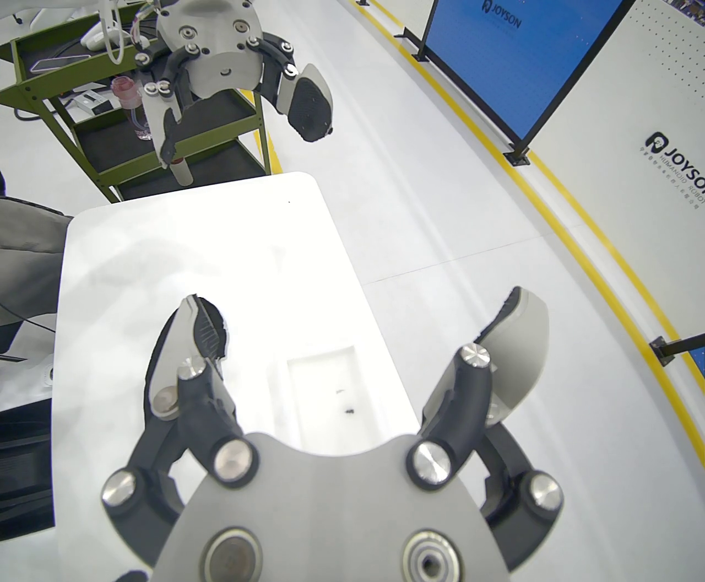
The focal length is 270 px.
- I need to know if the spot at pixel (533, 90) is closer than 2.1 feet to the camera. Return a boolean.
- False
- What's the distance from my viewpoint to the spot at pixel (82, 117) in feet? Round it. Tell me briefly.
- Around 5 feet.
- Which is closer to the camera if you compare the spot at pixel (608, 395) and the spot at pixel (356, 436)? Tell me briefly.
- The spot at pixel (356, 436), I think.
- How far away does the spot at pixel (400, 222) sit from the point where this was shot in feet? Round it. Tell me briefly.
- It's roughly 5 feet from the lens.
